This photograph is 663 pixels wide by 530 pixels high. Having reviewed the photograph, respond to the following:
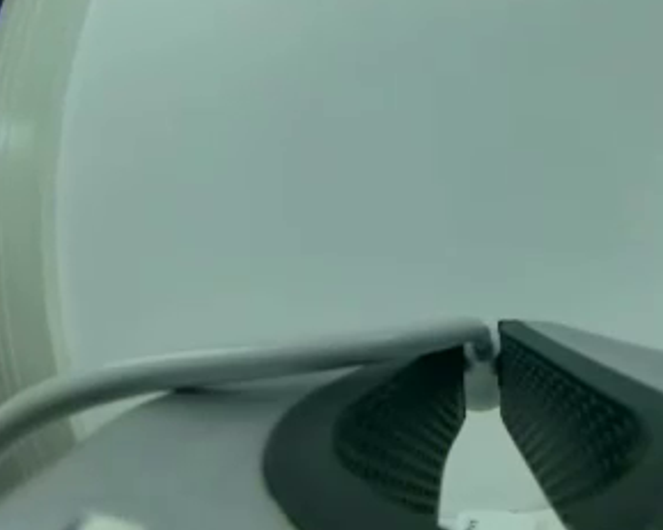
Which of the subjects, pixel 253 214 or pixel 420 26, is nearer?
pixel 420 26

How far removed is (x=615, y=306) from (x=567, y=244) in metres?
0.093

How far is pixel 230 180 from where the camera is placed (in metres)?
0.448

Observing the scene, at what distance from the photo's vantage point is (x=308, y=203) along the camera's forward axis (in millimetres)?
413

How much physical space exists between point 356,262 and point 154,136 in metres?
0.340

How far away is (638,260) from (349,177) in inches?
13.57

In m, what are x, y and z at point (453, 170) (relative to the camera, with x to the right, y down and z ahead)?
(0.127, -0.098, 0.350)

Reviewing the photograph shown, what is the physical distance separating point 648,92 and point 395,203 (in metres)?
0.336

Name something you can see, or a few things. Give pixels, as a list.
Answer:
- grey cord (150, 384)

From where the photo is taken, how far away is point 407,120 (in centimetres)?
36.0

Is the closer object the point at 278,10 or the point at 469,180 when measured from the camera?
the point at 469,180

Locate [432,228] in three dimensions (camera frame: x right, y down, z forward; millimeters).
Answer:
(106, -37, 366)

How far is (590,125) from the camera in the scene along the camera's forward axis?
0.284m

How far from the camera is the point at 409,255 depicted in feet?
1.245

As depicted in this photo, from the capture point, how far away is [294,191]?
41.8 cm

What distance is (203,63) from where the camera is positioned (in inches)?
17.77

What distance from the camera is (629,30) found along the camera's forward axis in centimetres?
24.1
